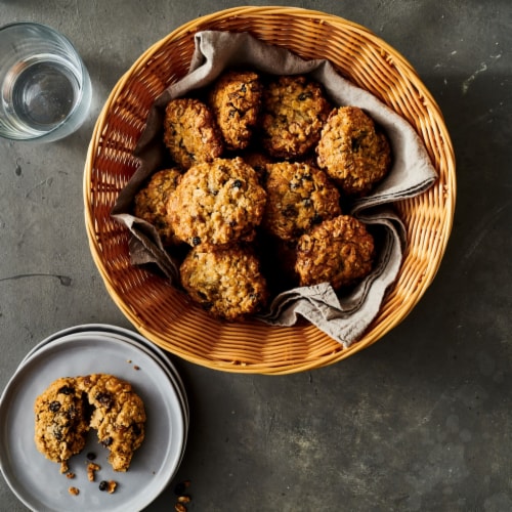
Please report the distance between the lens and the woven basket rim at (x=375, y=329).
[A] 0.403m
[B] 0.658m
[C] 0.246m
B
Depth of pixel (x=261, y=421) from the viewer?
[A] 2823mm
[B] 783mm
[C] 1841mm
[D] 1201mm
B
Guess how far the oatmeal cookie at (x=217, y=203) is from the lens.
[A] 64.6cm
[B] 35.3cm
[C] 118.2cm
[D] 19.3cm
A
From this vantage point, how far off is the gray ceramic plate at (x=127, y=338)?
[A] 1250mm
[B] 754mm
B
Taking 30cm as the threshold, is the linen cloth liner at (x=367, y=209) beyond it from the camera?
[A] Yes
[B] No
A
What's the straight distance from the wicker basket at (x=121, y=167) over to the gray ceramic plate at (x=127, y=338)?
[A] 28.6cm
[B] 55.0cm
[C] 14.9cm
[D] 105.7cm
C
